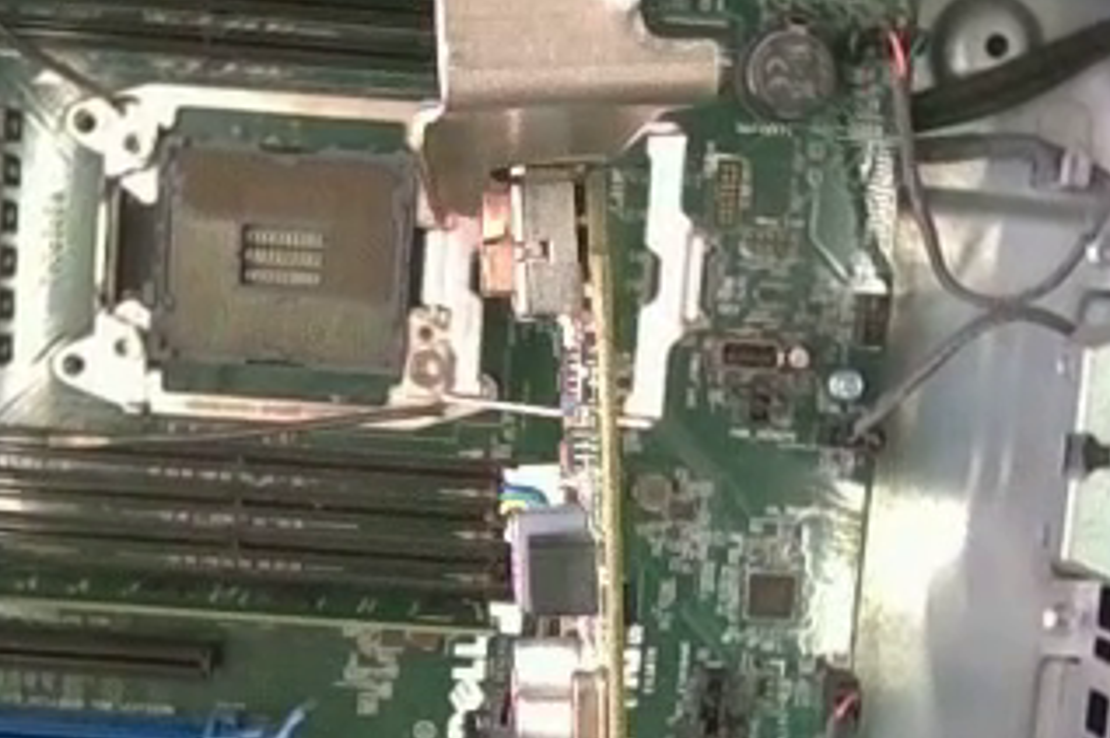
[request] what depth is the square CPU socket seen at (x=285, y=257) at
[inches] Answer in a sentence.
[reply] The square CPU socket seen at (x=285, y=257) has a depth from the camera of 12.6 inches.
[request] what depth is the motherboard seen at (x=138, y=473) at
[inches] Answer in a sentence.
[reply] The motherboard seen at (x=138, y=473) has a depth from the camera of 12.7 inches.
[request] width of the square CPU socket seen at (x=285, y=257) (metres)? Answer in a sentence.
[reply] The width across the square CPU socket seen at (x=285, y=257) works out to 0.057 metres.
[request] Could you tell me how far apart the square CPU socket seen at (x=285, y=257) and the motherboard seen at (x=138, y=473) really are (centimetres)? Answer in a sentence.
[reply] The actual distance between the square CPU socket seen at (x=285, y=257) and the motherboard seen at (x=138, y=473) is close to 6.1 centimetres.
